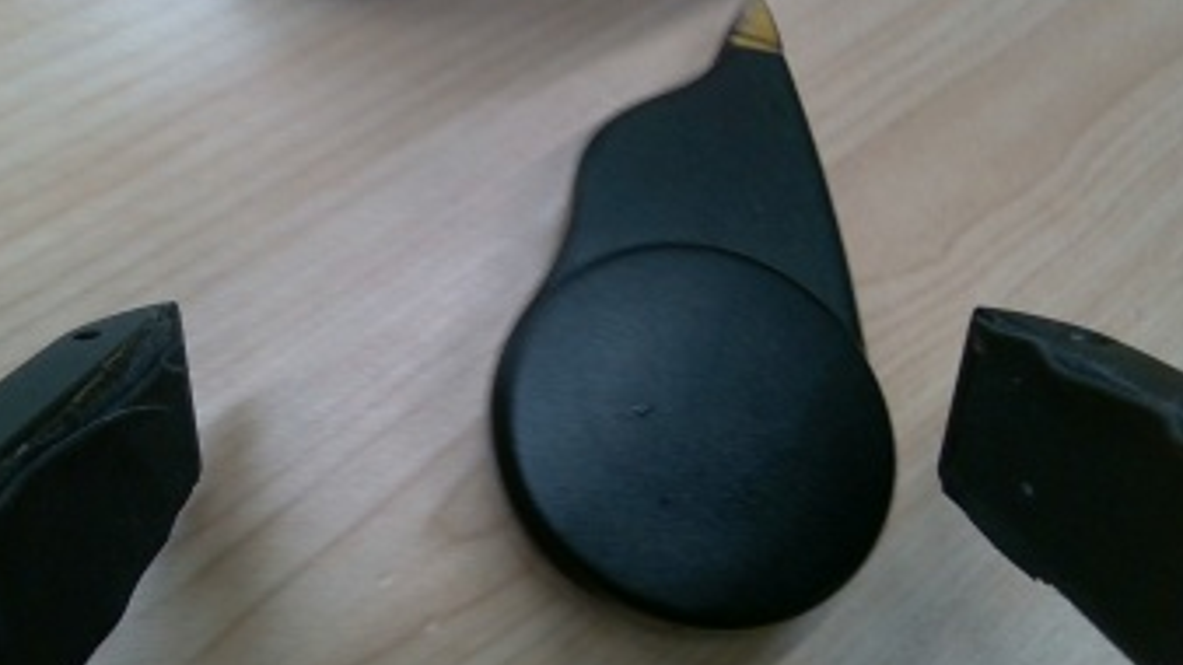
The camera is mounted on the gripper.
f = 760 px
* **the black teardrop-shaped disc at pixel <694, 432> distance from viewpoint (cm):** 8.8
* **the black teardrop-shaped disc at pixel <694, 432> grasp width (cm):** 4.7
